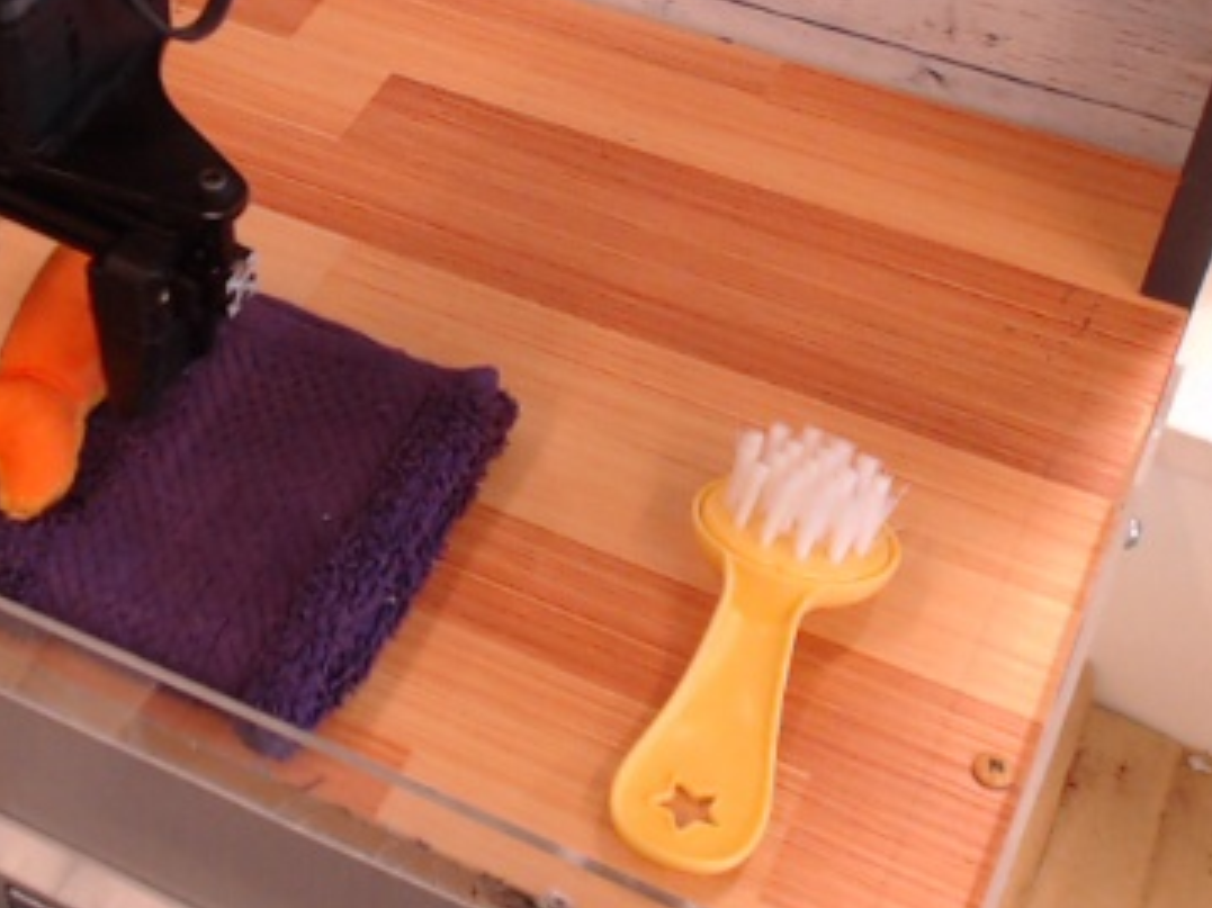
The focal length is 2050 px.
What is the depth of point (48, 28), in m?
0.360
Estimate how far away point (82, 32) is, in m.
0.370
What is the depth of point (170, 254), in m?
0.376
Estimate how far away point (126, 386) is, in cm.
40.7
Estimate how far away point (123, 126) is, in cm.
37.8
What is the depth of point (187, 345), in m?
0.418
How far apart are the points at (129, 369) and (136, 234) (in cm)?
3.3
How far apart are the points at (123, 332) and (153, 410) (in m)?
0.024
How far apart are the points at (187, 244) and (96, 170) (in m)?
0.022
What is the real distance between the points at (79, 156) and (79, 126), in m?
0.008
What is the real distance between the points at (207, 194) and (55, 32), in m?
0.039
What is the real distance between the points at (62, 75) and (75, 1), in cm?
1.4
